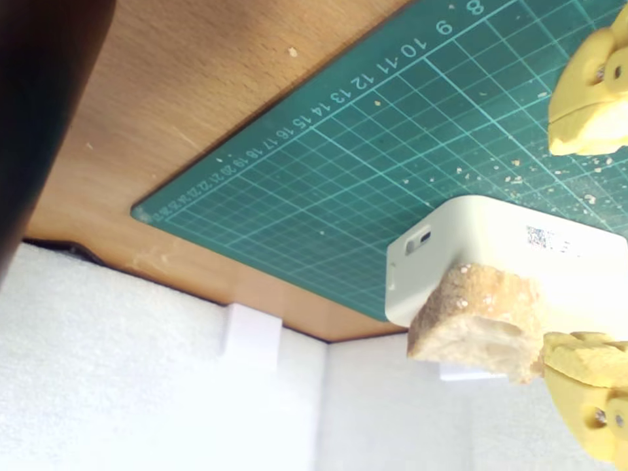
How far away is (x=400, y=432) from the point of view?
0.55 m

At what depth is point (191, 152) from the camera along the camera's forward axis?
316 millimetres

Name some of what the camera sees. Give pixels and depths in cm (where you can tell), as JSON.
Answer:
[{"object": "bread", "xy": [477, 320]}, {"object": "mat", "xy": [307, 176], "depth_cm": 32.4}]

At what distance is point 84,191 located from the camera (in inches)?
14.72

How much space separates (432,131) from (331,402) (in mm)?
458

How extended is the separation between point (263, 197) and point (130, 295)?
237 millimetres

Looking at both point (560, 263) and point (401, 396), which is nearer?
point (560, 263)

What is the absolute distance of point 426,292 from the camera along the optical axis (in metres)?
0.34

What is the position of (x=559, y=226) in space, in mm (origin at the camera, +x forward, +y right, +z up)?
(337, 164, 6)

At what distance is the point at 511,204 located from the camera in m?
0.33

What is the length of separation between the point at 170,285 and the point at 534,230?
14.98 inches

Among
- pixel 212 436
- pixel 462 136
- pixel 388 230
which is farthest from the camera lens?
pixel 212 436

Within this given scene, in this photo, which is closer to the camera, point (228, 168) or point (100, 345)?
point (228, 168)

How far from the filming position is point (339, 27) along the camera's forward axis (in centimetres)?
22.0

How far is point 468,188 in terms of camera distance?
12.58 inches

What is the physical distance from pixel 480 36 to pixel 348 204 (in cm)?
15.6

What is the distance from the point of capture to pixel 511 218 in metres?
0.33

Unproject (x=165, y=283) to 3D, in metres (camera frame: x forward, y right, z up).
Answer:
(0.541, -0.169, -0.055)
